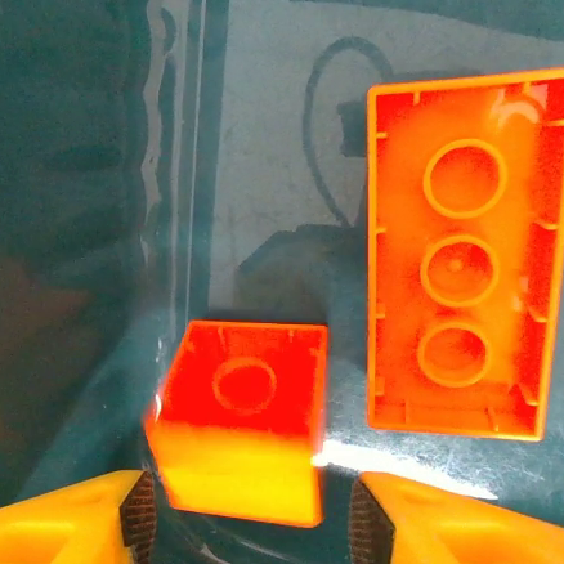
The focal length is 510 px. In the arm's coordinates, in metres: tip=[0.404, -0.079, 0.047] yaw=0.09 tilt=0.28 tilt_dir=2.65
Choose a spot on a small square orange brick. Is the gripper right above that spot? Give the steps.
Small square orange brick: pixel (245, 415)
Where the gripper would land: (256, 481)
Offset right in the image: about -0.003 m
Offset up in the image: about 0.012 m
Image right, in the arm's axes = (cos(yaw), sin(yaw)) = (cos(0.09), sin(0.09)) = (0.996, 0.090)
Image up, in the arm's axes = (-sin(yaw), cos(yaw)) = (-0.090, 0.996)
Move = offset right * image right + offset up * image up = -0.003 * (0.996, 0.090) + 0.012 * (-0.090, 0.996) = (-0.004, 0.012) m
Target = tip + move = (0.404, -0.079) + (-0.004, 0.012) = (0.400, -0.067) m
Length of the move = sqrt((-0.004)^2 + 0.012^2) = 0.013 m
Lined up (within 0.02 m)? 0.013 < 0.02, so yes
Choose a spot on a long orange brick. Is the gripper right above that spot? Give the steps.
Long orange brick: pixel (474, 255)
Where the gripper would land: (256, 481)
Offset right in the image: about 0.037 m
Offset up in the image: about 0.042 m
Image right, in the arm's axes = (cos(yaw), sin(yaw)) = (cos(0.09), sin(0.09)) = (0.996, 0.090)
Image up, in the arm's axes = (-sin(yaw), cos(yaw)) = (-0.090, 0.996)
Move = offset right * image right + offset up * image up = 0.037 * (0.996, 0.090) + 0.042 * (-0.090, 0.996) = (0.033, 0.045) m
Target = tip + move = (0.404, -0.079) + (0.033, 0.045) = (0.437, -0.034) m
Length of the move = sqrt(0.033^2 + 0.045^2) = 0.056 m
Lined up (within 0.02 m)? 0.056 >= 0.02, so no
